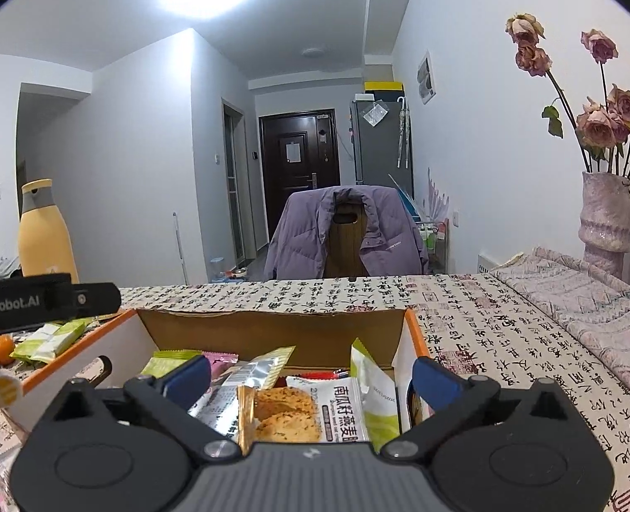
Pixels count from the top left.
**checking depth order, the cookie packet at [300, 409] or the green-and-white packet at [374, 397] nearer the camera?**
The cookie packet

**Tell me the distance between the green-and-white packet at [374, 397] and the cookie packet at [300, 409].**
74 mm

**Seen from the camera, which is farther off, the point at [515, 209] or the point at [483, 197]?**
The point at [483, 197]

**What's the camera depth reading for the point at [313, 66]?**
3795 mm

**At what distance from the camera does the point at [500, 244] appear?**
1166 mm

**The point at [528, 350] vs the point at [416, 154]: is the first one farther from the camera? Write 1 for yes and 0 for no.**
0

